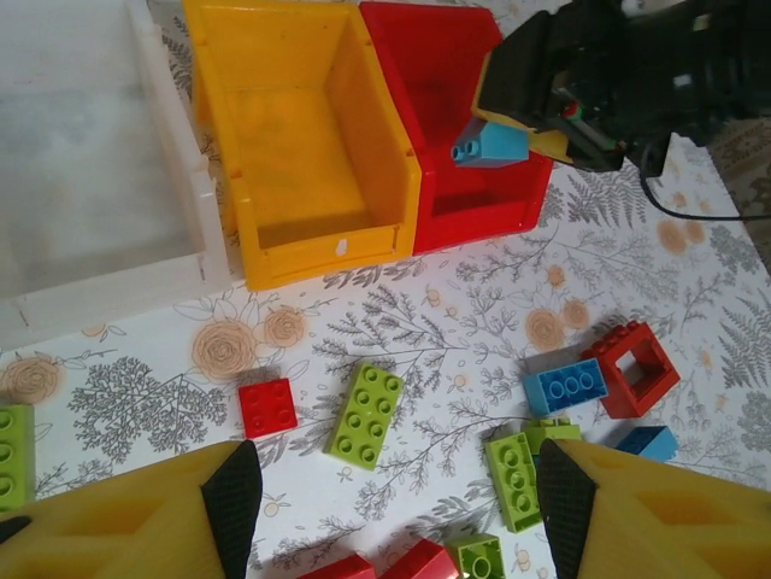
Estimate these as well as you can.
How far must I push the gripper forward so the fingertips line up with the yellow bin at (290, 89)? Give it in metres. 0.34 metres.
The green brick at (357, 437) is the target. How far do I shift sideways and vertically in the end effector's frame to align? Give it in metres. Left: 0.02 metres, down: 0.14 metres.
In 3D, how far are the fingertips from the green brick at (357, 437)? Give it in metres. 0.22 metres.
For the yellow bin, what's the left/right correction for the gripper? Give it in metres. Left: 0.08 metres.
